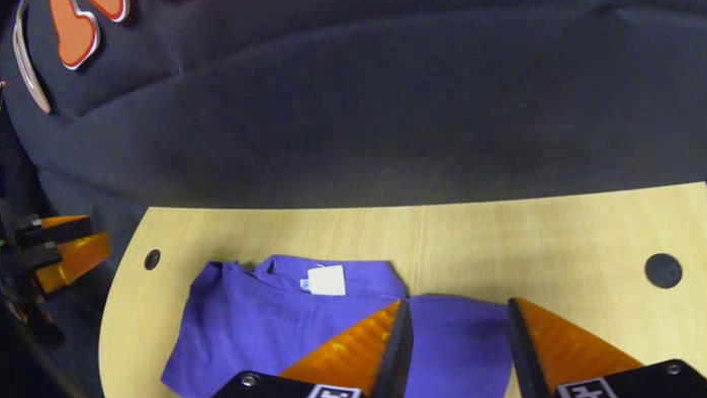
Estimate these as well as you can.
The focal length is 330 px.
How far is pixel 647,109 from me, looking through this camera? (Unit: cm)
~18.3 cm
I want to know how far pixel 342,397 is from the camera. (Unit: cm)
~7.7 cm
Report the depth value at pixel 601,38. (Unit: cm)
~14.1 cm
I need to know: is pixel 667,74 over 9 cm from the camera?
yes
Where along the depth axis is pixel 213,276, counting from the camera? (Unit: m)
~0.443 m
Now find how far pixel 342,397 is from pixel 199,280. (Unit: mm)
~442 mm
